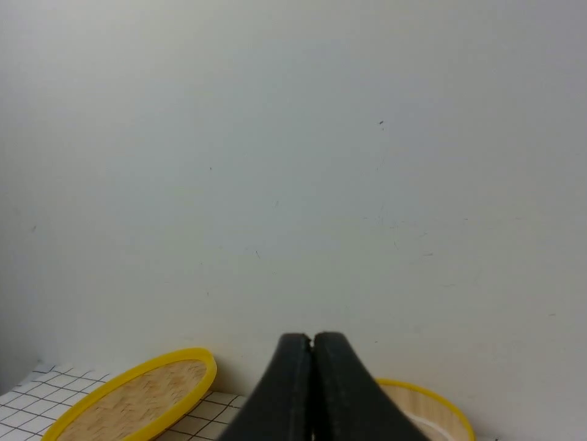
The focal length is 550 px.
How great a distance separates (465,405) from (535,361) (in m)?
0.106

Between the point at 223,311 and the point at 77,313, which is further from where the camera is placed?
the point at 77,313

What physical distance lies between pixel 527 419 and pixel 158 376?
53.0 centimetres

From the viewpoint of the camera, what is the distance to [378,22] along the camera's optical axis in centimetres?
60.6

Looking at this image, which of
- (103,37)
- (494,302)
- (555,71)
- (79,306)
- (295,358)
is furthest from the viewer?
(79,306)

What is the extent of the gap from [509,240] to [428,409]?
0.225 meters

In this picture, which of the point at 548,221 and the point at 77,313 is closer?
the point at 548,221

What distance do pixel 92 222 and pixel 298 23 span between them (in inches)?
18.78

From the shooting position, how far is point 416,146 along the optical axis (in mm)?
619

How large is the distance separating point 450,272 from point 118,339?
0.593 meters

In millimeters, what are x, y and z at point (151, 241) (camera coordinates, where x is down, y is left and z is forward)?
(32, 218, 851)

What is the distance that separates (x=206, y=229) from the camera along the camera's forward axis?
0.792 meters

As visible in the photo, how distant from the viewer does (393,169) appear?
2.095 feet

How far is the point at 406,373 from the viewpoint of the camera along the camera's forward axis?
70.1cm

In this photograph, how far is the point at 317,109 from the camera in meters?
0.664

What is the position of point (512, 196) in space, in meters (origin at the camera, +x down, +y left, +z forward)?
(-0.025, -0.230, 0.586)

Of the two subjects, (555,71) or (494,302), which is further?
(494,302)

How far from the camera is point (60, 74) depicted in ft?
2.783

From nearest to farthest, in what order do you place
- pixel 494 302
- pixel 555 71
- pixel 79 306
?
pixel 555 71 < pixel 494 302 < pixel 79 306

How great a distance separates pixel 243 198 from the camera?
74.8cm

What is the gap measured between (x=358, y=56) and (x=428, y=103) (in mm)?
95

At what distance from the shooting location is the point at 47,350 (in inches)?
41.72

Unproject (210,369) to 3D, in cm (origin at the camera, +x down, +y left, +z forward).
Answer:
(20.0, 11.2, 74.3)
